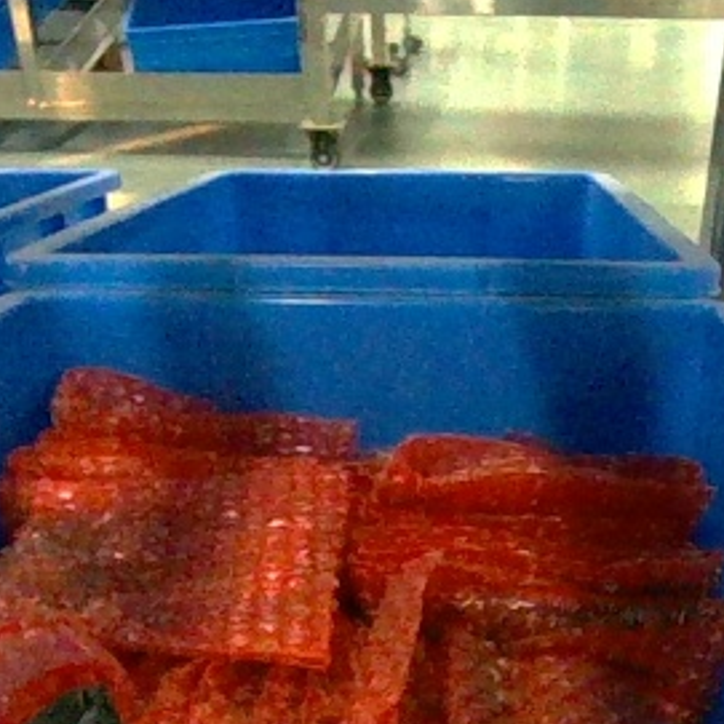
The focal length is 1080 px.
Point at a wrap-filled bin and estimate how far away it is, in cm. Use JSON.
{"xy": [252, 228], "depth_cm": 93.1}
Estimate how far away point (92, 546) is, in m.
0.415
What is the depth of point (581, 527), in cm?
43.3
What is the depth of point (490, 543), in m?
0.418
